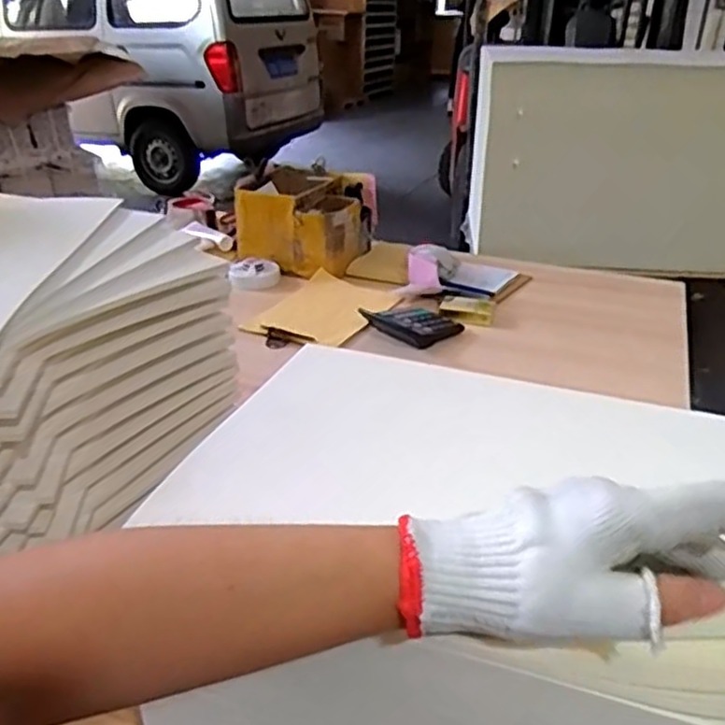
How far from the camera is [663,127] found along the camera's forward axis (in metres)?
2.17

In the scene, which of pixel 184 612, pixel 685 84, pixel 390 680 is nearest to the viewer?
pixel 184 612

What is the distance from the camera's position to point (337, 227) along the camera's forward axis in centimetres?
122.2

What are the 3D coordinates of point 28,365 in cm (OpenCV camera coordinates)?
(-22.8, 0.2, 48.1)

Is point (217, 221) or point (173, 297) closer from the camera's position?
point (173, 297)

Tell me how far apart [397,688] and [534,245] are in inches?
87.56

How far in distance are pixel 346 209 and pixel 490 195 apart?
1213 mm

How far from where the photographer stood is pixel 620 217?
7.633 feet

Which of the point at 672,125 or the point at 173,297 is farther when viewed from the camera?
the point at 672,125

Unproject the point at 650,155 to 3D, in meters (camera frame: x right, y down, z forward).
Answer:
(0.909, -0.653, 2.218)

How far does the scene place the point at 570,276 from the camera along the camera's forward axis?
4.436ft

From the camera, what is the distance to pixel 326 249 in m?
1.24

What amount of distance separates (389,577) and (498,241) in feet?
7.28

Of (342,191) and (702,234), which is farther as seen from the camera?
(702,234)

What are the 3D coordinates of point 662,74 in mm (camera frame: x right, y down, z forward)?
(896, -860, 2099)

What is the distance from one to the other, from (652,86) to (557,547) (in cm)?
219.9

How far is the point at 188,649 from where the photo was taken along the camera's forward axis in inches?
11.28

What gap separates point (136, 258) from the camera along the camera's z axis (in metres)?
0.61

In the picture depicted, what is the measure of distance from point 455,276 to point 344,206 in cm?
23.9

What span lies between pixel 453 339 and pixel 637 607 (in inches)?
31.92

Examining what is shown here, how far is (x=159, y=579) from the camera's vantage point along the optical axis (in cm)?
28.0

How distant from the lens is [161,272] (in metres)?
0.61

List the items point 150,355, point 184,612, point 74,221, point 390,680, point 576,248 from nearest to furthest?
point 184,612
point 390,680
point 150,355
point 74,221
point 576,248
